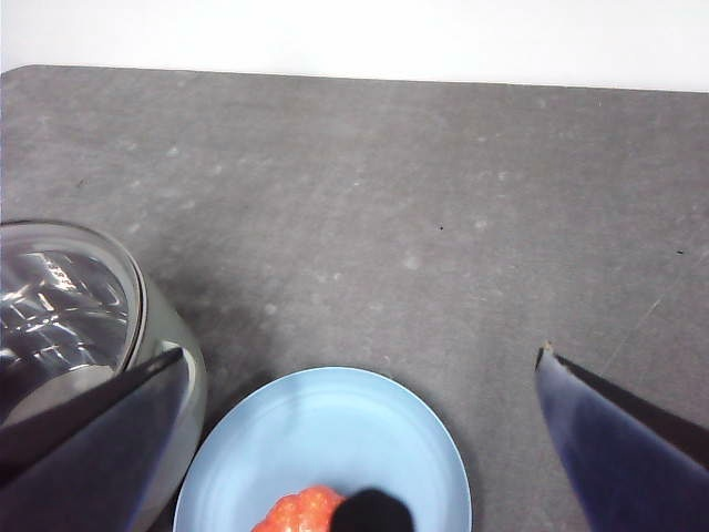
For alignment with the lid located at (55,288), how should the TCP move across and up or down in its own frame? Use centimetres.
Left 23.9 centimetres / down 8.7 centimetres
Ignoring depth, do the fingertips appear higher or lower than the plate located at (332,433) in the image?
Higher
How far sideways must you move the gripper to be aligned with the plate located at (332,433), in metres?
Left 0.023 metres
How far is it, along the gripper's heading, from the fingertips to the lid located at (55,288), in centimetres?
About 24.3 centimetres
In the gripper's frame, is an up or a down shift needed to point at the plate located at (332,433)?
Down
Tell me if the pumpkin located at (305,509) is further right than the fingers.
No
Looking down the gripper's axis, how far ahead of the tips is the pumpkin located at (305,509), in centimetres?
About 11.4 centimetres
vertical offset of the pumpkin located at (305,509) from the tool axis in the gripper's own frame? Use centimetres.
Down 17.5 centimetres
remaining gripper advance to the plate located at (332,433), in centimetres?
About 20.1 centimetres
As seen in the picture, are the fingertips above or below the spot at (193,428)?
Above
